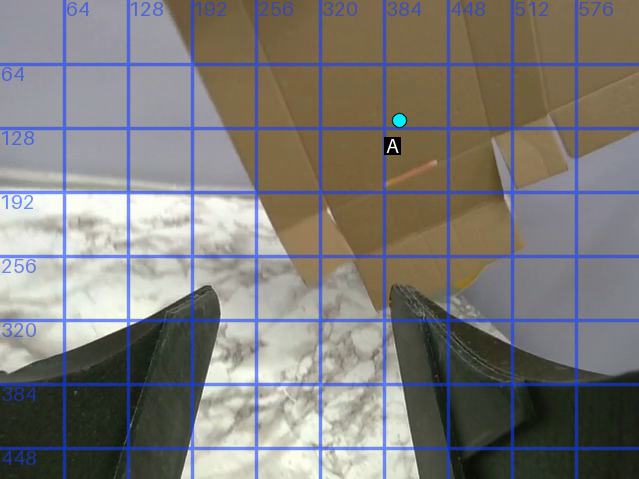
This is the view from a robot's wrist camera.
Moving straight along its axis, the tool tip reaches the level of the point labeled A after 22.4 cm.
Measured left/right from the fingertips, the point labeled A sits 7.7 cm to the right.
